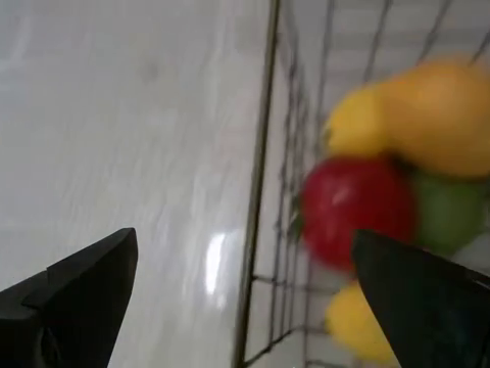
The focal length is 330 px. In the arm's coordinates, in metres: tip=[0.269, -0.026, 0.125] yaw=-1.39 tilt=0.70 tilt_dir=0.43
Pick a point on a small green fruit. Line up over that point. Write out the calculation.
Small green fruit: at (451, 198)
Spot straight below the gripper: (266, 273)
Offset right in the picture: about 0.098 m
Offset up in the picture: about 0.030 m
Picture right, in the arm's axes = (cos(yaw), sin(yaw)) = (cos(-1.39), sin(-1.39)) = (0.180, -0.984)
Picture up, in the arm's axes = (-sin(yaw), cos(yaw)) = (0.984, 0.180)
Move = offset right * picture right + offset up * picture up = 0.098 * (0.180, -0.984) + 0.030 * (0.984, 0.180) = (0.047, -0.091) m
New position = tip + move = (0.269, -0.026) + (0.047, -0.091) = (0.316, -0.117) m
Length of the move = sqrt(0.047^2 + (-0.091)^2) = 0.102 m
Lined up before the move (within 0.02 m)? 0.102 >= 0.02, so no
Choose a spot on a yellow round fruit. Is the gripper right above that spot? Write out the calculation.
Yellow round fruit: at (354, 134)
Spot straight below the gripper: (266, 273)
Offset right in the picture: about 0.055 m
Offset up in the picture: about 0.067 m
Picture right, in the arm's axes = (cos(yaw), sin(yaw)) = (cos(-1.39), sin(-1.39)) = (0.180, -0.984)
Picture up, in the arm's axes = (-sin(yaw), cos(yaw)) = (0.984, 0.180)
Move = offset right * picture right + offset up * picture up = 0.055 * (0.180, -0.984) + 0.067 * (0.984, 0.180) = (0.076, -0.042) m
New position = tip + move = (0.269, -0.026) + (0.076, -0.042) = (0.345, -0.068) m
Length of the move = sqrt(0.076^2 + (-0.042)^2) = 0.087 m
Lined up (within 0.02 m)? 0.087 >= 0.02, so no
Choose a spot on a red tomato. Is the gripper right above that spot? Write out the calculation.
Red tomato: at (356, 193)
Spot straight below the gripper: (266, 273)
Offset right in the picture: about 0.049 m
Offset up in the picture: about 0.032 m
Picture right, in the arm's axes = (cos(yaw), sin(yaw)) = (cos(-1.39), sin(-1.39)) = (0.180, -0.984)
Picture up, in the arm's axes = (-sin(yaw), cos(yaw)) = (0.984, 0.180)
Move = offset right * picture right + offset up * picture up = 0.049 * (0.180, -0.984) + 0.032 * (0.984, 0.180) = (0.040, -0.042) m
New position = tip + move = (0.269, -0.026) + (0.040, -0.042) = (0.309, -0.068) m
Length of the move = sqrt(0.040^2 + (-0.042)^2) = 0.058 m
Lined up (within 0.02 m)? 0.058 >= 0.02, so no
